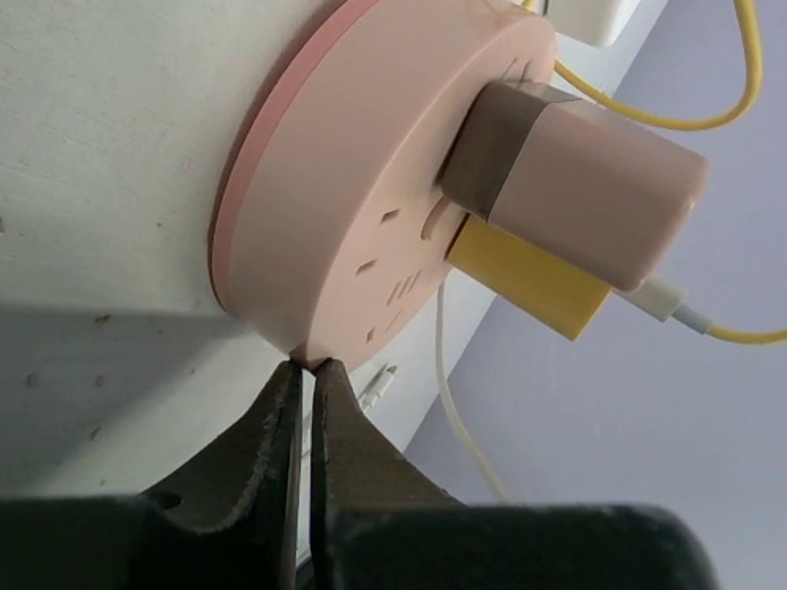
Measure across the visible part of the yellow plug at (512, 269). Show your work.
Actual span ≈ 4.0 cm
Opposite edges: (457, 239), (593, 314)
Apparent span = √((593 − 457)² + (314 − 239)²) = 155 px
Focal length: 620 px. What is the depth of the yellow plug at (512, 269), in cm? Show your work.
Depth = focal length × actual span ÷ apparent span = 620 × 4.0 ÷ 155 = 16.0 cm
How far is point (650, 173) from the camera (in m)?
0.111
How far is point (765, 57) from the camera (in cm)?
67.0
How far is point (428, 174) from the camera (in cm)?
12.6
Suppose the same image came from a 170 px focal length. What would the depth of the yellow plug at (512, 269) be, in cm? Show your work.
Depth = focal length × actual span ÷ apparent span = 170 × 4.0 ÷ 155 = 4.4 cm
